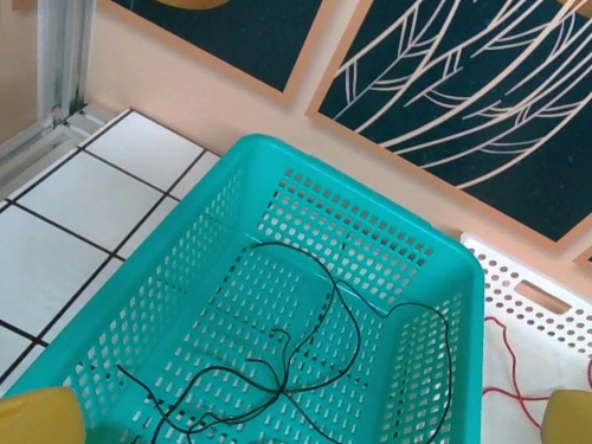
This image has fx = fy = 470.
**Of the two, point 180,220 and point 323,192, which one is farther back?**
point 323,192

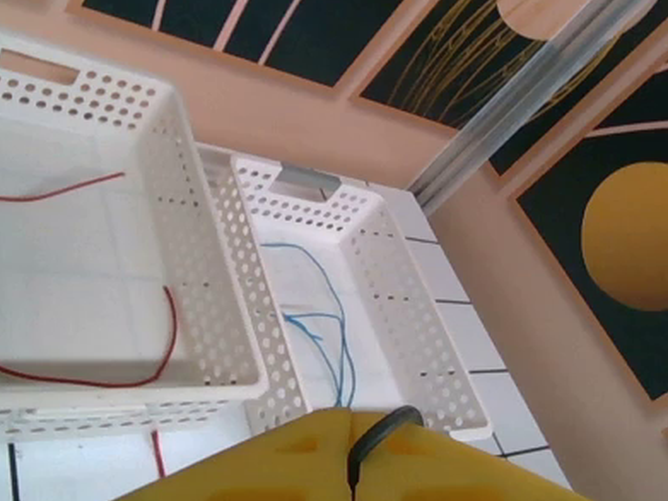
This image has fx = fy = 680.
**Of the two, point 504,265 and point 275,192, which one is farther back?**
point 504,265

